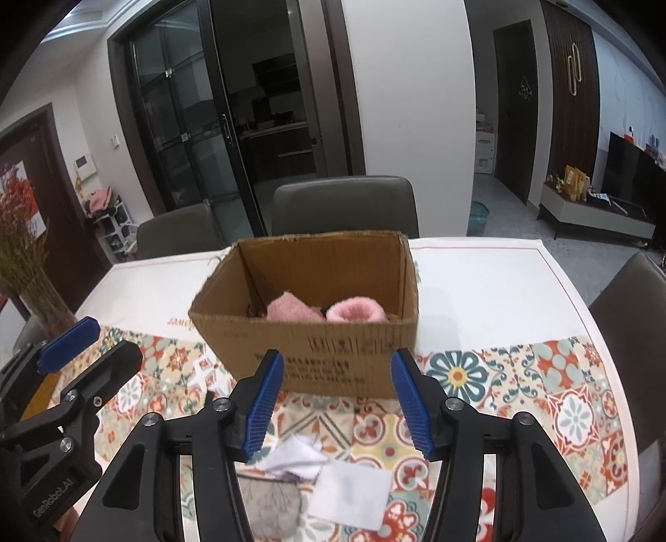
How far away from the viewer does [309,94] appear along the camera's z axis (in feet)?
3.897

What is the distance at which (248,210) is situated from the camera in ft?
5.209

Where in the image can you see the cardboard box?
(316, 321)

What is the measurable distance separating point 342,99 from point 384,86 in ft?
0.711

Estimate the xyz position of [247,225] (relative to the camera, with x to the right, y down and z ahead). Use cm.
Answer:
(-64.8, -44.6, 174.9)

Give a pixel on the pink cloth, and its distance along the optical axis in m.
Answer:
(289,311), 0.329 m

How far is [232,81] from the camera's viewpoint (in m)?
2.447

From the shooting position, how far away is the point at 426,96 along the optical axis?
92.6cm

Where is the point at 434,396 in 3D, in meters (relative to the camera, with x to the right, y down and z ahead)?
(0.035, 0.040, 0.083)

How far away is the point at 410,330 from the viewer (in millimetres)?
204

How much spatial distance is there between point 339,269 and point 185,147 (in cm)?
165.6

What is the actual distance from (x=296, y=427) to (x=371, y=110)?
4.237ft

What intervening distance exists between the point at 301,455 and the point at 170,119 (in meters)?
1.915

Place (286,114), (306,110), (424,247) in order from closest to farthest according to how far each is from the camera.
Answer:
(424,247), (306,110), (286,114)

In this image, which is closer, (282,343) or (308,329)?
(308,329)

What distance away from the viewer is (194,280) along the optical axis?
566 millimetres

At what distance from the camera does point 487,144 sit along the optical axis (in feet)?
8.428

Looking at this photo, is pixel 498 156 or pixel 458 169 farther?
pixel 498 156

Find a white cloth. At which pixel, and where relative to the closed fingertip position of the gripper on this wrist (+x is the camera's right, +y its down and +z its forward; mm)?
(350, 488), offset (13, 186, 92)

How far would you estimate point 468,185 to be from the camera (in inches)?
47.38
